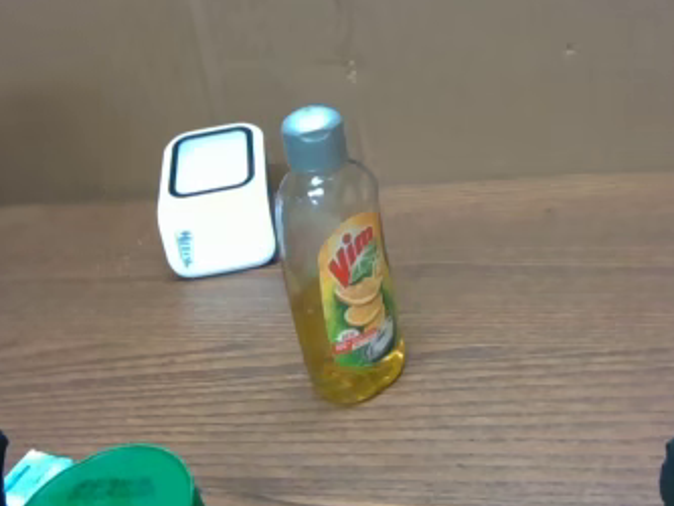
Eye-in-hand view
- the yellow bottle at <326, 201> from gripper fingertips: 0.239 m.
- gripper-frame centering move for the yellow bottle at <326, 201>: 0.013 m to the left; 0.058 m down.
